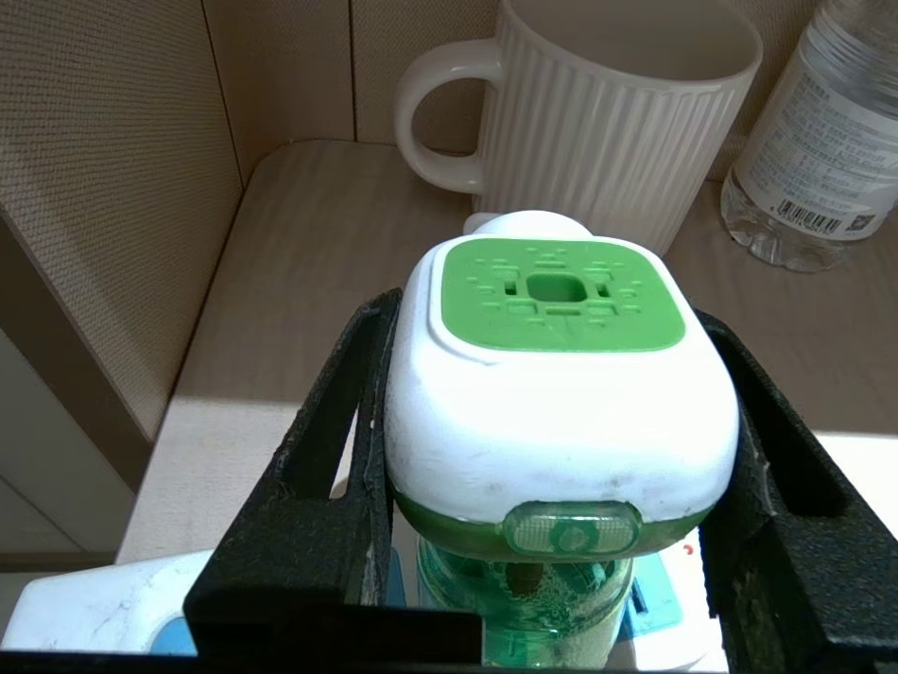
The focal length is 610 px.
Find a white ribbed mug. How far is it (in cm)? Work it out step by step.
Pixel: (603, 121)
Endpoints: (415, 61), (725, 136)
Size in pixels = √((725 - 415)² + (136 - 61)²) = 319 px
Actual size ≈ 11.7 cm
Depth = focal length × actual size / size in pixels = 610 × 11.7 / 319 = 22.4 cm
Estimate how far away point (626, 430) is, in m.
0.076
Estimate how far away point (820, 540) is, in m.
0.071
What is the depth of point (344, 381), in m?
0.096
